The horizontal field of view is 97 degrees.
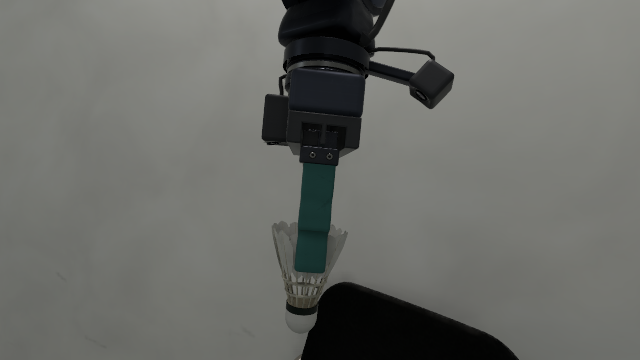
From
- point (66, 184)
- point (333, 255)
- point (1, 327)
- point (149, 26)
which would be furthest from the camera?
point (1, 327)

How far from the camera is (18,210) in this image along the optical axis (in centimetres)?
102.2

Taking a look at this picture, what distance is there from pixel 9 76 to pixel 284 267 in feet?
4.803

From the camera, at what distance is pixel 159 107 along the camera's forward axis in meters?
0.851

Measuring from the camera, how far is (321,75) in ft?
0.581

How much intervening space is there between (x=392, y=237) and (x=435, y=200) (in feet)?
0.412

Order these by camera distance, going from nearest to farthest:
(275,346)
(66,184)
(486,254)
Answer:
1. (486,254)
2. (275,346)
3. (66,184)

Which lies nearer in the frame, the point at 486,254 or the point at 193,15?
the point at 486,254

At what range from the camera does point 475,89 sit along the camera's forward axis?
609 millimetres

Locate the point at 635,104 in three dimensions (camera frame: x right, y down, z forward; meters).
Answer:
(0.588, -0.141, 0.532)

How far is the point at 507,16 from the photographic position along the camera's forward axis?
1.952ft

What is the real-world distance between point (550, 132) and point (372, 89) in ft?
1.216

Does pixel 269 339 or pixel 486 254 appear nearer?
pixel 486 254

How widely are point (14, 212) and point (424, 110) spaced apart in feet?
4.645

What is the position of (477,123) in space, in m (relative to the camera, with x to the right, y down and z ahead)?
(0.335, -0.120, 0.607)

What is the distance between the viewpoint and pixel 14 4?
41.50 inches

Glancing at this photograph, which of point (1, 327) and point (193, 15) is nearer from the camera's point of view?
point (193, 15)

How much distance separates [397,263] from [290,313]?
0.474 meters

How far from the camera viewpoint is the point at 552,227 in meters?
0.564

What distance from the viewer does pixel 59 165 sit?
0.967m

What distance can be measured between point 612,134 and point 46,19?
1653mm

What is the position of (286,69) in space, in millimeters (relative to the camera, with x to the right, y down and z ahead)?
(-28, -94, 242)

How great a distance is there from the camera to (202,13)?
81.4 centimetres
